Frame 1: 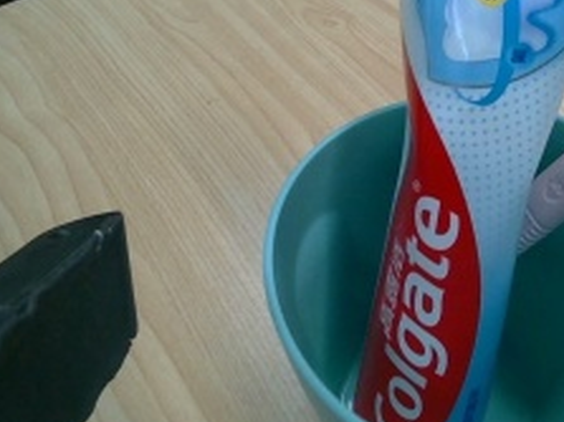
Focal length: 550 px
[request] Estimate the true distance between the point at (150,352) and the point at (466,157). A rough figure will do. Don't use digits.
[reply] sixteen centimetres
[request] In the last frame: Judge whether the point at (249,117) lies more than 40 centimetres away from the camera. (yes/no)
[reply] no
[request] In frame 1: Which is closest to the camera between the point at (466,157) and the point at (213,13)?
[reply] the point at (466,157)
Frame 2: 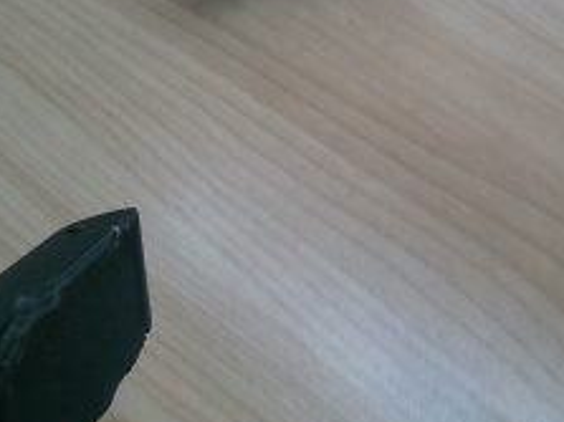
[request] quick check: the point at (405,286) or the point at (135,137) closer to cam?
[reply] the point at (405,286)
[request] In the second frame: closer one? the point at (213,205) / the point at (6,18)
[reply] the point at (213,205)
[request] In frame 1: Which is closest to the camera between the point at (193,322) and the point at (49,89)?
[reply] the point at (193,322)
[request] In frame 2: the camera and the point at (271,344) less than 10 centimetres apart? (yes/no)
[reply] no
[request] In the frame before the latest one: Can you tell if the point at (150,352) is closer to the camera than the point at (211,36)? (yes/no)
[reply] yes
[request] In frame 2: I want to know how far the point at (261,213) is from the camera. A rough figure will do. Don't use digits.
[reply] nineteen centimetres
